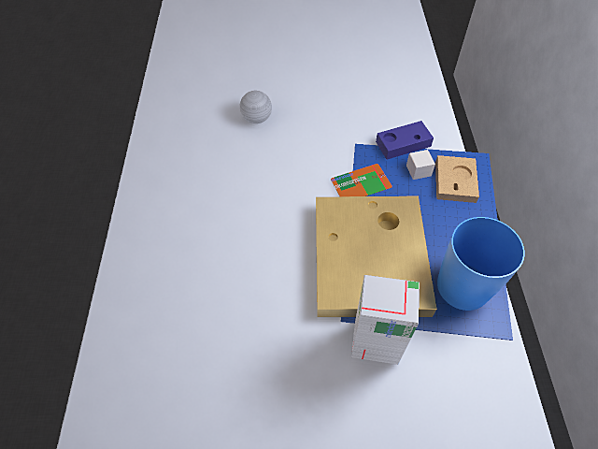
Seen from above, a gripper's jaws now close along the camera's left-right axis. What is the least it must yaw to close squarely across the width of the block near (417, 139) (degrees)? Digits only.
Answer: 73
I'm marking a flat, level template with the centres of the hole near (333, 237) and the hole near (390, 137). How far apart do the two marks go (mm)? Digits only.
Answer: 223
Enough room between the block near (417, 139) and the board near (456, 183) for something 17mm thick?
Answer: yes
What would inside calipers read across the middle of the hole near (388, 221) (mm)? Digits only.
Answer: 31
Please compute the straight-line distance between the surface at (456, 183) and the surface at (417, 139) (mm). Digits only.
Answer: 102
